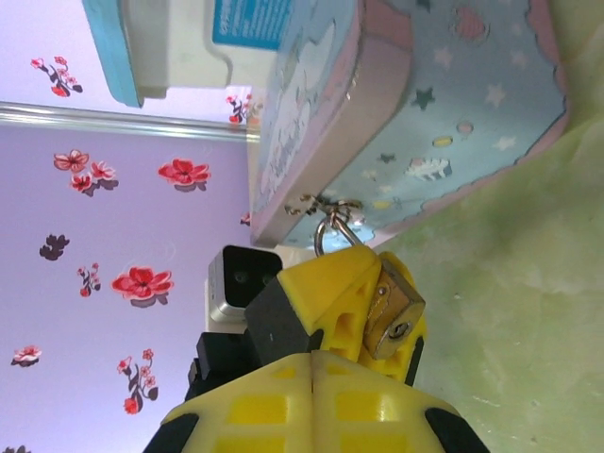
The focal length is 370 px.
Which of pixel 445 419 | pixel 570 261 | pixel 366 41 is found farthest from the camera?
pixel 570 261

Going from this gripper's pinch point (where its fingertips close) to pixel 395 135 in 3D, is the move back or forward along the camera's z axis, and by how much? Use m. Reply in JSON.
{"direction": "forward", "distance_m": 0.023}

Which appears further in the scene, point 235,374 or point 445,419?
point 235,374

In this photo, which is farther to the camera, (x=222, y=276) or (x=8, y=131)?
(x=8, y=131)

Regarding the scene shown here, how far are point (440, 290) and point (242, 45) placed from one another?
0.196 m

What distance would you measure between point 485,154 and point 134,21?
0.196 meters

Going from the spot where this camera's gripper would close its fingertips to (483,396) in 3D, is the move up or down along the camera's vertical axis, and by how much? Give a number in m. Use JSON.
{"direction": "down", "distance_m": 0.042}

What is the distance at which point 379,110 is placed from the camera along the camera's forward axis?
0.347 feet

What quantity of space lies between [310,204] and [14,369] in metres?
0.772

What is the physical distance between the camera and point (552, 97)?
0.118 meters

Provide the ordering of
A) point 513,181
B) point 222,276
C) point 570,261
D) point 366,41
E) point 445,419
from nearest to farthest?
point 445,419 < point 366,41 < point 570,261 < point 513,181 < point 222,276

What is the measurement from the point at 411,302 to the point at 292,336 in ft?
0.147

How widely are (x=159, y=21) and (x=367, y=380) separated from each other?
8.76 inches

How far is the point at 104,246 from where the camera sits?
30.40 inches

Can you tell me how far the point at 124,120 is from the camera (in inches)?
33.52

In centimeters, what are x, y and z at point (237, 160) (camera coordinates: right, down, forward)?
(-16.9, -16.7, 92.7)

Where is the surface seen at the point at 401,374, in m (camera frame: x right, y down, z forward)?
(0.040, 0.060, 0.150)

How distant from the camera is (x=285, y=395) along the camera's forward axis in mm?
71

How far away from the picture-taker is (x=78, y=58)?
699 mm

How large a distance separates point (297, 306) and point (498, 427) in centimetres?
10.8

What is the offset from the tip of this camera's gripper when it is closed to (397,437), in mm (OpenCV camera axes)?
(13, -3, -35)

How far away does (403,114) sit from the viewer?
0.353 feet

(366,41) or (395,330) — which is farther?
(395,330)

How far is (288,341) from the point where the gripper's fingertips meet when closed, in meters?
0.044

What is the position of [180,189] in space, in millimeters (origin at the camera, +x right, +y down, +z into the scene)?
(-291, -89, 861)

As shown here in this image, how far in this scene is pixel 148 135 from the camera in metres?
0.882

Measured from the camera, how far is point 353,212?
0.586ft
